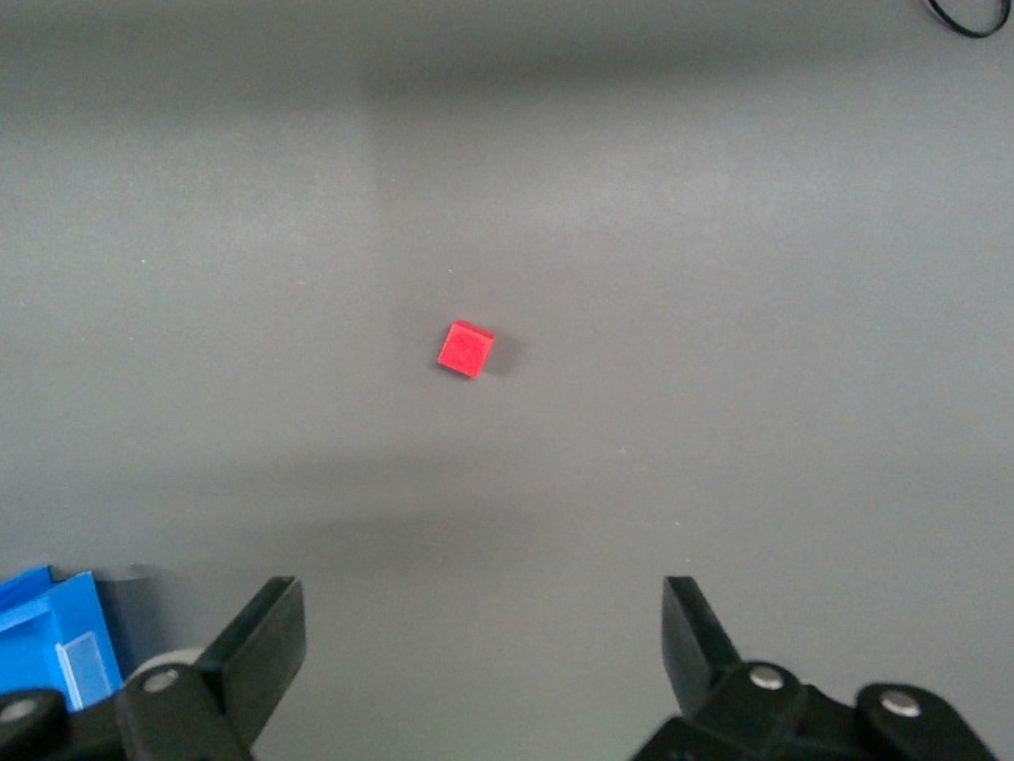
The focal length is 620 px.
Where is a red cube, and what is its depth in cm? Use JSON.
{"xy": [466, 347], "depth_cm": 52.6}
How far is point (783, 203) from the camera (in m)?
0.52
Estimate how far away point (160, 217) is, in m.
0.52
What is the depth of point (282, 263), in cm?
53.1
